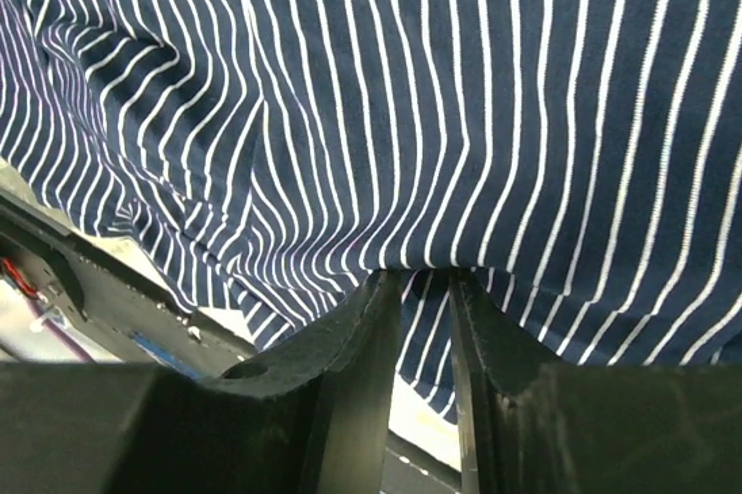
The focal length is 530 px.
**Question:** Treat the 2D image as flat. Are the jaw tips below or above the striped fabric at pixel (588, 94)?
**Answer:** Below.

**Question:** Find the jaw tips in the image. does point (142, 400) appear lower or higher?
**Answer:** Lower.

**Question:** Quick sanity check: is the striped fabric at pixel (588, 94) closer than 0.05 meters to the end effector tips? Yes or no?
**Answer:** No.

